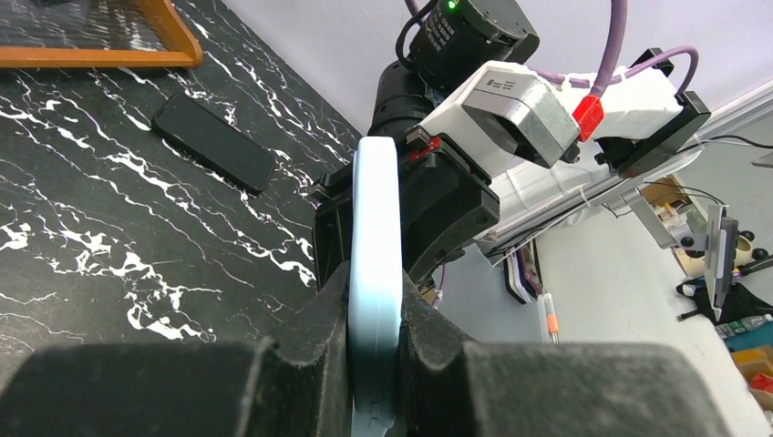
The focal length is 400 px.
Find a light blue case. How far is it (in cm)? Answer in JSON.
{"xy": [376, 246], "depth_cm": 9.4}
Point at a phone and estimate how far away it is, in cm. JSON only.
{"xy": [186, 125], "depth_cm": 47.4}
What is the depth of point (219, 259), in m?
0.430
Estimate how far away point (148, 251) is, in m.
0.379
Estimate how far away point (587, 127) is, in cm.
19.1
